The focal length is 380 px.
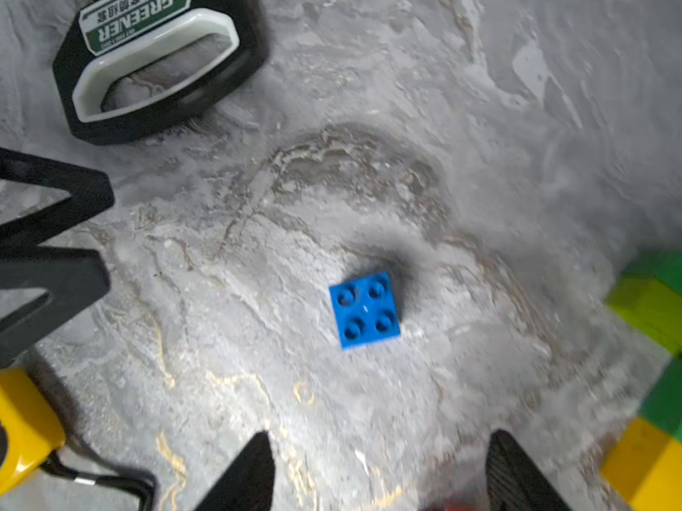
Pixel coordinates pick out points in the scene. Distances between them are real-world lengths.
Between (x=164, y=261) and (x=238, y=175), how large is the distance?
69 millimetres

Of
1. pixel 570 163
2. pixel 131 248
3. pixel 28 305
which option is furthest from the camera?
pixel 131 248

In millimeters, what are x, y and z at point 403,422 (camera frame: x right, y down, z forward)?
(38, 93, 226)

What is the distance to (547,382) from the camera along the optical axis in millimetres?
212

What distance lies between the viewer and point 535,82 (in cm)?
21.6

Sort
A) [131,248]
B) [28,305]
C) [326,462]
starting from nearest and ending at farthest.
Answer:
[28,305], [326,462], [131,248]

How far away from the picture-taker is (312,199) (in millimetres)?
238

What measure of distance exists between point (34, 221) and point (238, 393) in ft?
0.44

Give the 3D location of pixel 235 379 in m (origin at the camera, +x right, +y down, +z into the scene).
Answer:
(-0.064, 0.071, 0.244)

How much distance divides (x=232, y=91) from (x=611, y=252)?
253 mm

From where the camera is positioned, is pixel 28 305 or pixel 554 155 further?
pixel 554 155

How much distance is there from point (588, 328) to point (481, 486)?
0.11m

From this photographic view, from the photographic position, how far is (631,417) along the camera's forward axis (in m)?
0.20

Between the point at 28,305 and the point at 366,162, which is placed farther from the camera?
the point at 366,162

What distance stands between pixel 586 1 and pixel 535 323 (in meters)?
0.19

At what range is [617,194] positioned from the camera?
20.7 cm

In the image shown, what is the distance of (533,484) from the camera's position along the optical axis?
72 millimetres

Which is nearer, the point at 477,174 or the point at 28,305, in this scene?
the point at 28,305

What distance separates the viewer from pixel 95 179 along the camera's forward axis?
0.17 meters

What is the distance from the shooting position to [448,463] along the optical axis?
22.1cm

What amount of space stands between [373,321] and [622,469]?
0.15 m

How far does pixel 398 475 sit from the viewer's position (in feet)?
0.74

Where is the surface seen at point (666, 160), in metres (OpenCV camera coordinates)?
(0.195, -0.053, 0.202)
